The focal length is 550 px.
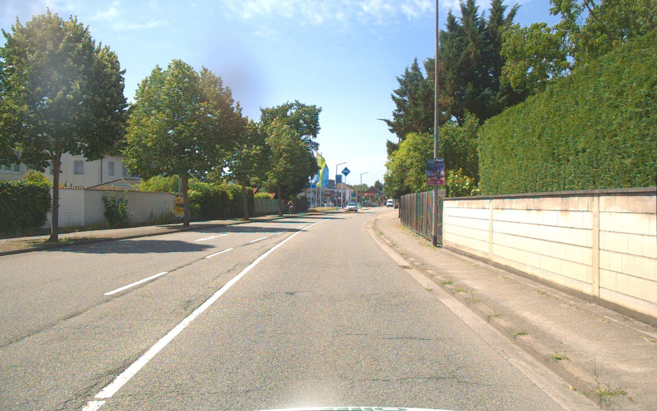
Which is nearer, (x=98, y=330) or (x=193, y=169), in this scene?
(x=98, y=330)

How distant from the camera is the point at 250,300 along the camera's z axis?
8550 millimetres

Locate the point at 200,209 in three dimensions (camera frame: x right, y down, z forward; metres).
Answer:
(-9.92, 0.48, 41.12)

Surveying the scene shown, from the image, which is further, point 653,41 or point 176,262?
point 176,262

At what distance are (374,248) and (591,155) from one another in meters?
10.3

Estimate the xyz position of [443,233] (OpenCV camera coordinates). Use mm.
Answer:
(3616, 981, 18128)

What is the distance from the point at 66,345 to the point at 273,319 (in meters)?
2.47

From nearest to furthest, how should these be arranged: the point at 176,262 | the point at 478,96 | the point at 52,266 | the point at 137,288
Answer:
the point at 137,288 → the point at 52,266 → the point at 176,262 → the point at 478,96

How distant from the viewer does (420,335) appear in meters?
6.51

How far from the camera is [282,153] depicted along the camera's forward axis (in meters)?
54.4

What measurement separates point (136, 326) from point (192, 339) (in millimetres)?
1031

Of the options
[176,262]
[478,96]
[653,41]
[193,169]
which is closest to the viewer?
[653,41]

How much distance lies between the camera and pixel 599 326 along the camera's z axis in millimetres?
6484

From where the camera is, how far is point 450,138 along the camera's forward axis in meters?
23.5

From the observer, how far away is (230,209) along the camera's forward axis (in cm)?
4662

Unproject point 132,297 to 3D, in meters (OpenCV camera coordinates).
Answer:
(-3.18, 1.44, 8.74)

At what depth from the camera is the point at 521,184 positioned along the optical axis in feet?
43.3

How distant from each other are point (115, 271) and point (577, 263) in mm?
9065

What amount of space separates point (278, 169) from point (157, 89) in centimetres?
2386

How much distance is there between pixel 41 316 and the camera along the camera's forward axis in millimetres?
7219

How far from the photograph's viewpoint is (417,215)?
25.9 m

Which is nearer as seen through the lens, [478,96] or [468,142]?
[468,142]

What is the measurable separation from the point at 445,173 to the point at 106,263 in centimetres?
1403
